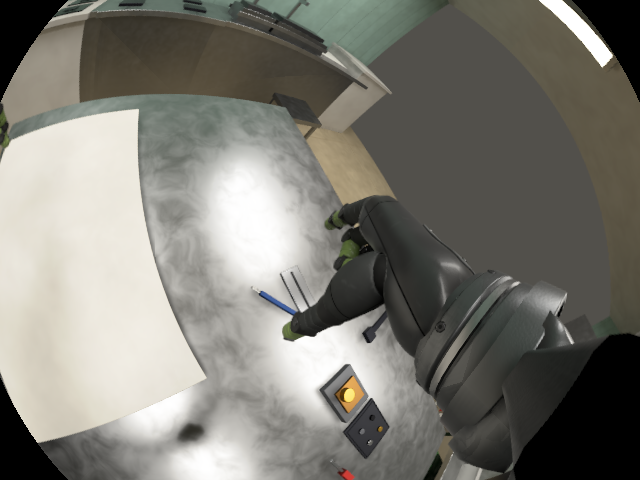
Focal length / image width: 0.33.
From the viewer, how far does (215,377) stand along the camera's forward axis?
10.71 inches

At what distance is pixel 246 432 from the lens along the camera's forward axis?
0.248m

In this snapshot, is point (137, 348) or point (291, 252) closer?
point (137, 348)

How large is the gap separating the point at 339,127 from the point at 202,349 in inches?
136.27

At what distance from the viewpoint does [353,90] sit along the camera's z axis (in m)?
2.266

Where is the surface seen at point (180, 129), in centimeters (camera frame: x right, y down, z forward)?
(-36.0, -28.5, 40.5)

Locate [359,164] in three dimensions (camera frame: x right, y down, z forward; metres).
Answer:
(0.623, -1.192, 3.128)

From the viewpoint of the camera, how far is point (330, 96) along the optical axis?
223.7 cm

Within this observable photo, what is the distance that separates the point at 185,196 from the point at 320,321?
395mm

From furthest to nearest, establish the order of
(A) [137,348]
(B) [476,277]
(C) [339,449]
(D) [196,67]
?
(D) [196,67]
(C) [339,449]
(A) [137,348]
(B) [476,277]

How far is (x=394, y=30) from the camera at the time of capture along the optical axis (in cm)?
195.6

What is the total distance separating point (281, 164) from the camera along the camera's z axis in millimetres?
593

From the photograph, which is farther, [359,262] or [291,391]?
[291,391]

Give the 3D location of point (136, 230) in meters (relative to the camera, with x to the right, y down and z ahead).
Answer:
(-0.313, -0.016, 0.261)

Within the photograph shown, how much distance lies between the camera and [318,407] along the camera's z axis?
0.354 metres

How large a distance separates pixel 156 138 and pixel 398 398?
0.996m

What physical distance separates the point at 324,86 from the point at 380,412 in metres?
2.789

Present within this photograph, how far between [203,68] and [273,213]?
1.698 metres

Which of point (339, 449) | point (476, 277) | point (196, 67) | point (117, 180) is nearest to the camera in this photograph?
point (476, 277)

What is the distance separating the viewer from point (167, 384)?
0.202 m

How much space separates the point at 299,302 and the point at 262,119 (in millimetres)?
605

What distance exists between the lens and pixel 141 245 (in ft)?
0.855

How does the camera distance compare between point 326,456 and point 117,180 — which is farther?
point 326,456
